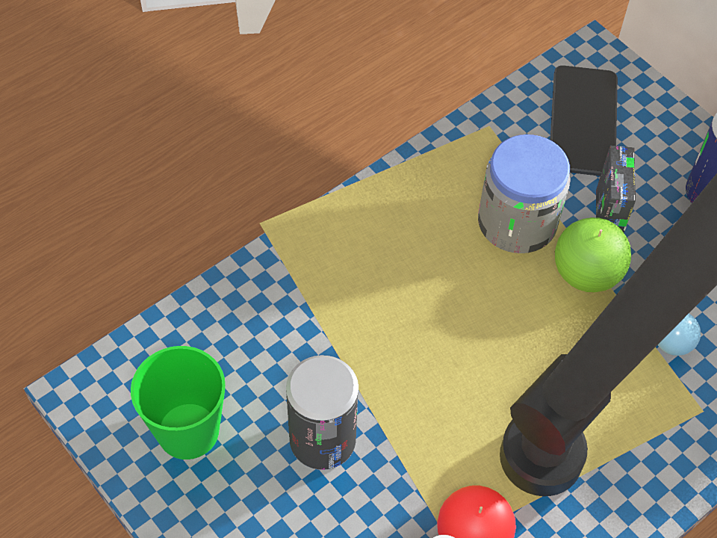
How far does the box @ (617,187) lie from the point of view of this shot?
Answer:
129 centimetres
How far does the phone @ (584,116) lie from the point of view of this shot?
Answer:
143 centimetres
How far does the cup @ (180,400) lie from the point of view of this shot?
Answer:
122 centimetres
How far does the jar @ (523,193) lie from the point of view of this shot?
Answer:
125 centimetres
How far does the spot at (573,157) lie from the point of view of this shot?
Answer:
140 centimetres
How far does the spot at (61,5) lie from the point of view of this shot?
Answer:
252 centimetres
The spot at (184,229): less than 390 centimetres from camera? True or false?
Answer:
True
From the viewpoint of this shot, is the spot at (525,441) under 200 centimetres away? True or false?
Answer:
True
